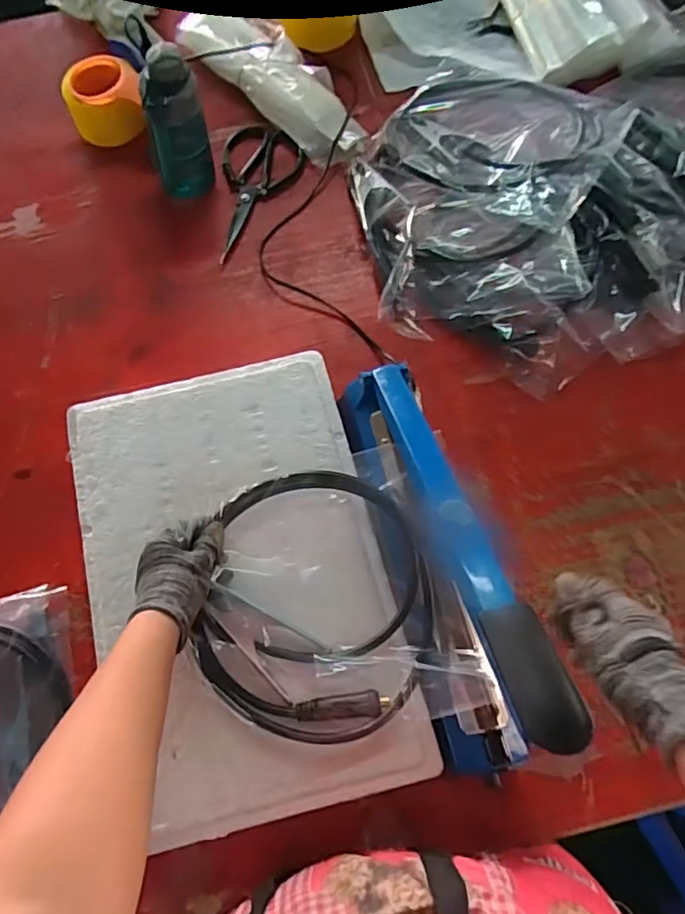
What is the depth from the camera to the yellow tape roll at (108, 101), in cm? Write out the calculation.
Edge pixels: (103, 54), (103, 148)
Physical span across the view ≈ 12.9 cm
Span in pixels = 148 − 54 = 94 px
Focal length ≈ 570 px
Distance = focal length × physical span ÷ span in pixels = 570 × 12.9 ÷ 94 = 78.2 cm
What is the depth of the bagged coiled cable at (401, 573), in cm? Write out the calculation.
Edge pixels: (318, 469), (318, 744)
Physical span across the view ≈ 25.2 cm
Span in pixels = 744 − 469 = 275 px
Distance = focal length × physical span ÷ span in pixels = 570 × 25.2 ÷ 275 = 52.2 cm
